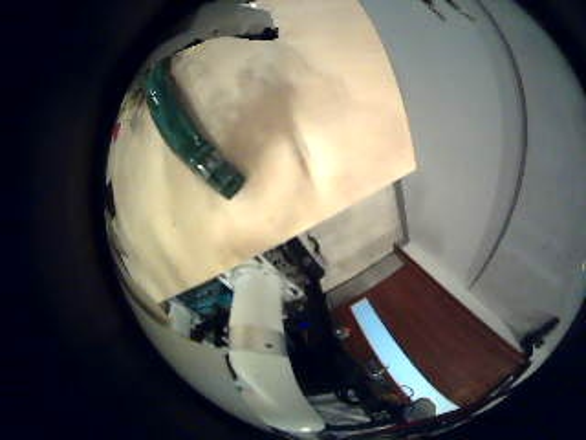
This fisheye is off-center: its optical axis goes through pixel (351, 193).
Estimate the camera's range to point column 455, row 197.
64.5 cm
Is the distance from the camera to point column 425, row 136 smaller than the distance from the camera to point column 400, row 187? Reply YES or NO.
YES
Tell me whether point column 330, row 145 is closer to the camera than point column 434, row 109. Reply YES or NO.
YES
